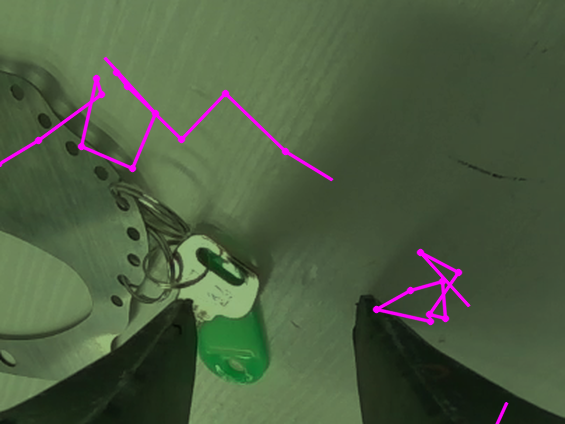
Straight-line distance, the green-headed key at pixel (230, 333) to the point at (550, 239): 86 mm.
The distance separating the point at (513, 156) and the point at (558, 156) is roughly 8 mm.
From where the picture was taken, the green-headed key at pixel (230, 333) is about 167 mm away.
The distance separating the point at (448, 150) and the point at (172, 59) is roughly 66 mm.
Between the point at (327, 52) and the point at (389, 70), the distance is 13 mm.
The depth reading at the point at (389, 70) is 124 mm.
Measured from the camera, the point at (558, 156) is 119 mm away.
